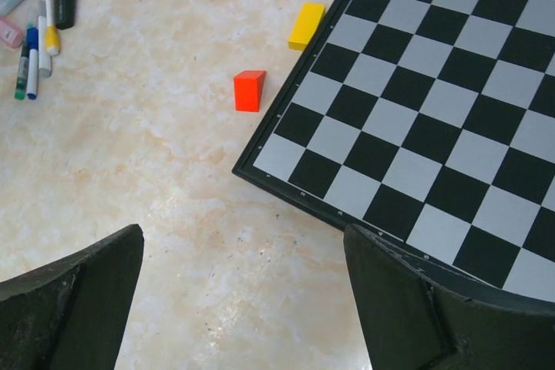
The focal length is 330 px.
Question: The yellow-capped pen sideways from the fingers: how far?
A. right by 251 mm
B. left by 251 mm
Answer: B

Question: What is the lateral distance, with direction, from the gripper tips to the yellow block?
A. right by 60 mm
B. left by 60 mm
Answer: A

Question: What's the camera depth reading for the yellow block?
A. 167 mm
B. 344 mm
Answer: B

Question: Along the approach vector, what's the offset from the TCP to the yellow-capped pen?
A. 177 mm
B. 333 mm
C. 625 mm
D. 94 mm
Answer: B

Question: State the distance between the gripper fingertips and the black-and-white chessboard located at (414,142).
A. 201 mm
B. 387 mm
Answer: A

